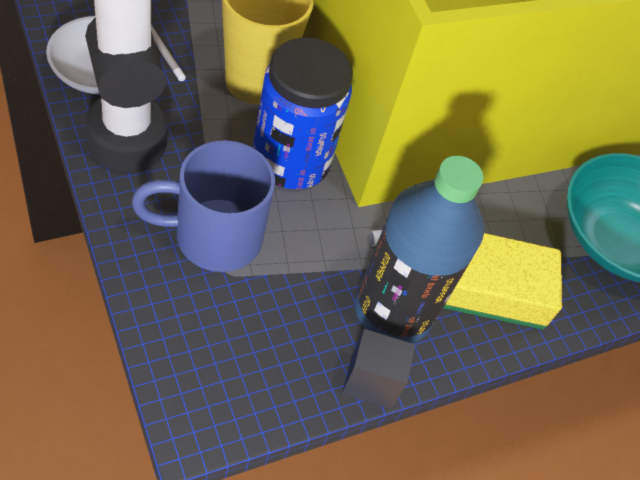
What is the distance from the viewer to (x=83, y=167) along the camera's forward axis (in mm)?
759

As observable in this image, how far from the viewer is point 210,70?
0.847 meters

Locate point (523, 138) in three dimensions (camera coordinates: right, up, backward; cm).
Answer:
(18.3, 9.1, -78.0)

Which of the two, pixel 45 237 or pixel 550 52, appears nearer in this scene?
pixel 550 52

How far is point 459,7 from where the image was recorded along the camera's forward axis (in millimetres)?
956

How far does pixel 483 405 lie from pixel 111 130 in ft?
3.777

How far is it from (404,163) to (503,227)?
0.402 ft

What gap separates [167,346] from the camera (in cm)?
67.9

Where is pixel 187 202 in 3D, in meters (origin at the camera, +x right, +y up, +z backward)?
(-0.102, 0.029, -0.666)

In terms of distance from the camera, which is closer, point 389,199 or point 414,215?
point 414,215

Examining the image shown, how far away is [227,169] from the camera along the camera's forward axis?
2.374 ft

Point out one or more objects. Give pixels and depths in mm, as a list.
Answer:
- jar (303, 110): 695 mm
- bottle (422, 252): 606 mm

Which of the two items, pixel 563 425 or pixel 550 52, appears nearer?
pixel 550 52

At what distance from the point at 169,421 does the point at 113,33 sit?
29.2 centimetres

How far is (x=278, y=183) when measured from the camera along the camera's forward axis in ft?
2.537

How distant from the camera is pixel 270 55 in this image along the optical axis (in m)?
0.769

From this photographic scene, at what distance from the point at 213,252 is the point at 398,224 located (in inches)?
6.58

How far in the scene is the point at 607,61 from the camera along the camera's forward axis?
2.360 ft
